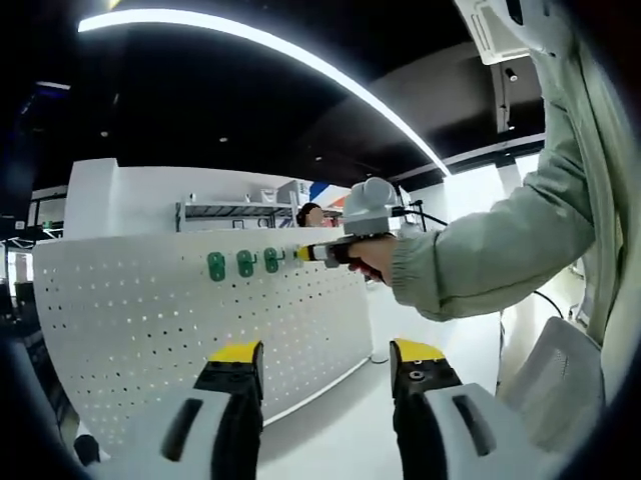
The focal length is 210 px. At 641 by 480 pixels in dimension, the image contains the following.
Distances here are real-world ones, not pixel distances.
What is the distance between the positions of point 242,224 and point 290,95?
1914 millimetres

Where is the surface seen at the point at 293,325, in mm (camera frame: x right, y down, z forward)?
(-58, 152, 378)

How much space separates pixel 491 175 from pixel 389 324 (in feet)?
19.07

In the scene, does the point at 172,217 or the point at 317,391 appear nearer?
the point at 317,391

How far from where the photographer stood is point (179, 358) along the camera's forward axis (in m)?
0.22

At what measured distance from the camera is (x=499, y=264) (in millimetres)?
150

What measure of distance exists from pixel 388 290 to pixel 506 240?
134.5cm

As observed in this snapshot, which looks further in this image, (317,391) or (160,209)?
(160,209)

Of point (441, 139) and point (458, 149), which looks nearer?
point (441, 139)

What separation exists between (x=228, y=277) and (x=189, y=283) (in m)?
0.07

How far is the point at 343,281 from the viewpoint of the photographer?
495 millimetres

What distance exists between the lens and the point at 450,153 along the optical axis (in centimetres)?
397.4

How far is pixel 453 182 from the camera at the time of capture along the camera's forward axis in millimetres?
4847

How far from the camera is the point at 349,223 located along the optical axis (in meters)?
0.28

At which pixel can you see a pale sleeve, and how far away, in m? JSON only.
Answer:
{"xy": [501, 245], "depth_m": 0.150}

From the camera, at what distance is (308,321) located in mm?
405

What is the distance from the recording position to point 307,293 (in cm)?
41.4

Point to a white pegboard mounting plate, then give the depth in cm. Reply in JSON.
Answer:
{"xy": [150, 320], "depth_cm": 20.5}

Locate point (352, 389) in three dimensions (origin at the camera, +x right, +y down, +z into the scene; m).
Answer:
(0.061, 0.324, 0.394)
